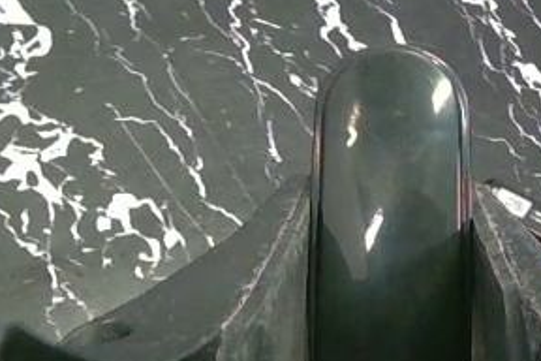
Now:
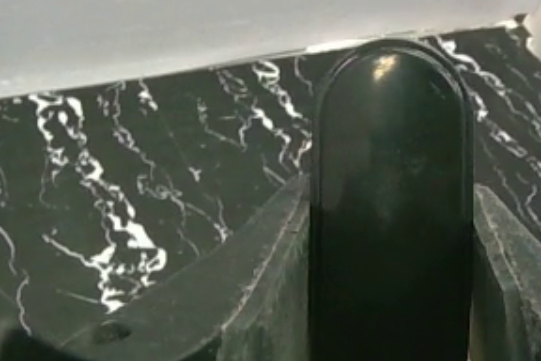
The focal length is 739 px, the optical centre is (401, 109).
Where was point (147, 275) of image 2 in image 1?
[24, 61]
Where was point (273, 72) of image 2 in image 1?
out of view
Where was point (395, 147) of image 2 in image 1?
moved
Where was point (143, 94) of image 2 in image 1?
out of view
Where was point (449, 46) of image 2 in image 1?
out of view
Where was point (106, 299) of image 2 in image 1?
out of view
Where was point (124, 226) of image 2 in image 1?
out of view
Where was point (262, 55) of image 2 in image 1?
out of view
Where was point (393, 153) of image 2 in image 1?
moved
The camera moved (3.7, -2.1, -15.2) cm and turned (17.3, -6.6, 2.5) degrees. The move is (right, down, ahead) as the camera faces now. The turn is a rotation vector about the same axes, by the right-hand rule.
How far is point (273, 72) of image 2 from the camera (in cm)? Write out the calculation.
Same point in image 1: out of view, so can't triangulate
Estimated depth ~ 78.5 cm
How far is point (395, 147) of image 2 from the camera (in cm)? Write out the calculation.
Same point in image 1: it moved, so can't triangulate
Estimated depth ~ 11.8 cm
